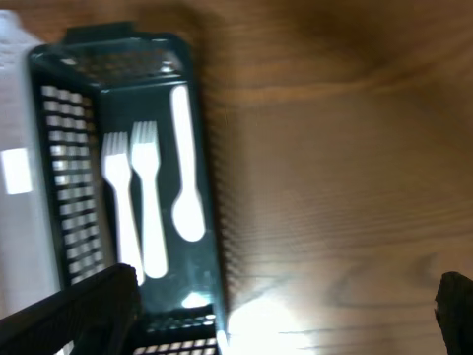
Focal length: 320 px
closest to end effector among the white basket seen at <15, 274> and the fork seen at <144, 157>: the fork
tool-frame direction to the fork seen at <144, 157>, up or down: down
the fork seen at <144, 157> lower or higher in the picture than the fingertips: higher
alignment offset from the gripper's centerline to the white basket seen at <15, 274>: left 28.4 cm, then down 16.1 cm
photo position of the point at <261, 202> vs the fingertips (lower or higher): higher
